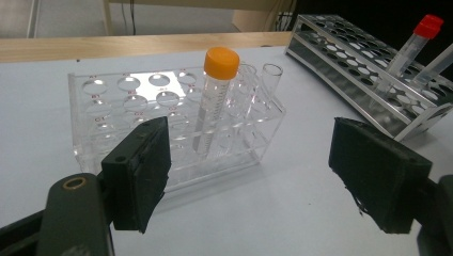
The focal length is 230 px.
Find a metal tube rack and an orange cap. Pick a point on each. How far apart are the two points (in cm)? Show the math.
Metal tube rack: at (348, 72), depth: about 34.3 cm
Orange cap: at (222, 57), depth: about 13.7 cm
Difference across the image: about 18.9 cm
Depth difference = 34.3 - 13.7 = 20.6 cm
Total distance = sqrt(difference across the image^2 + depth difference^2) = sqrt(18.9^2 + 20.6^2) = 28.0 cm
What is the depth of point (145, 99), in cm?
17.3
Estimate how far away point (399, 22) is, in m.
0.97
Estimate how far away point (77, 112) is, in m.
0.15
